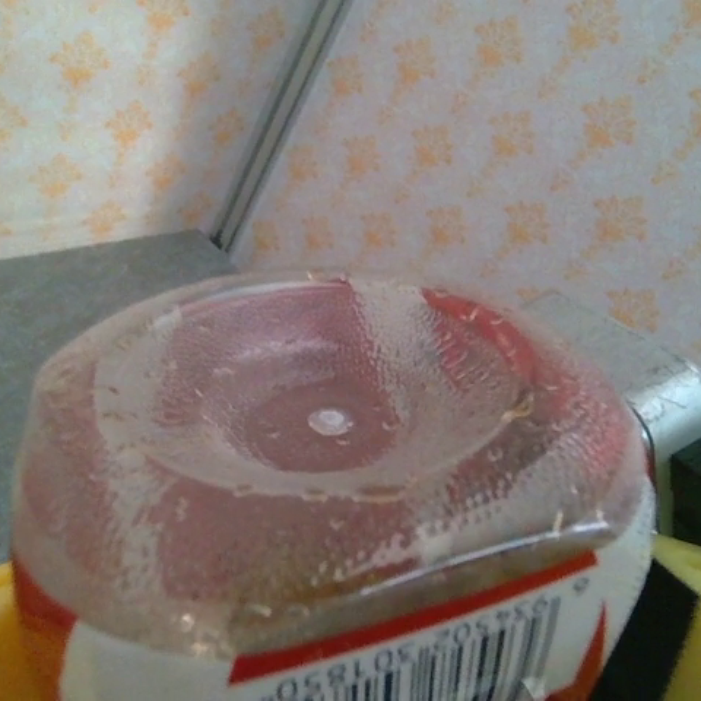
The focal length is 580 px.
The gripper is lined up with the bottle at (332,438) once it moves 0.2 centimetres left and 3.1 centimetres up.
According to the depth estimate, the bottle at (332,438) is 7.2 centimetres from the camera.
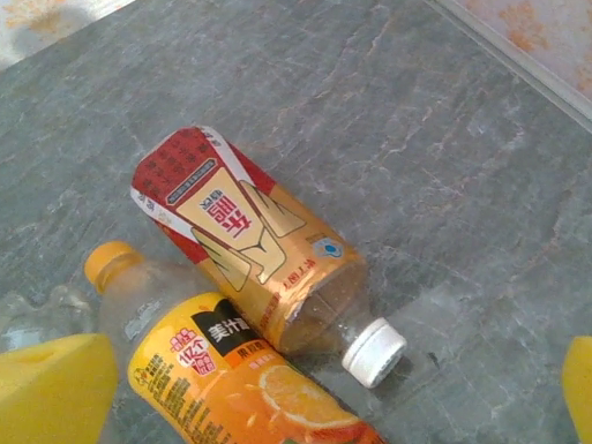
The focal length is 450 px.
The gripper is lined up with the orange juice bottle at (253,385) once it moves 3.8 centimetres left and 9.3 centimetres down.
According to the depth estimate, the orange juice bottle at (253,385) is 19.8 centimetres from the camera.
